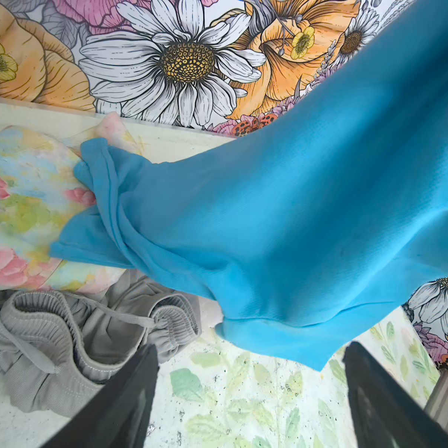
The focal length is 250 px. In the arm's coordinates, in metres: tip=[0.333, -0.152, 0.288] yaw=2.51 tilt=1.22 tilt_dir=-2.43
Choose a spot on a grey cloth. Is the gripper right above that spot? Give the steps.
Grey cloth: pixel (58, 341)
Going straight down, the gripper lands at: (119, 415)
Error right in the image: about -0.077 m
Error up in the image: about 0.048 m
Image right, in the arm's axes = (cos(yaw), sin(yaw)) = (cos(2.51), sin(2.51)) = (-0.807, 0.590)
Image up, in the arm's axes = (-sin(yaw), cos(yaw)) = (-0.590, -0.807)
Move = error right * image right + error up * image up = -0.077 * (-0.807, 0.590) + 0.048 * (-0.590, -0.807) = (0.034, -0.084) m
Target = tip + move = (0.333, -0.152) + (0.034, -0.084) = (0.367, -0.236) m
Distance to move = sqrt(0.034^2 + (-0.084)^2) = 0.091 m
Lined up (within 0.02 m)? 0.091 >= 0.02, so no
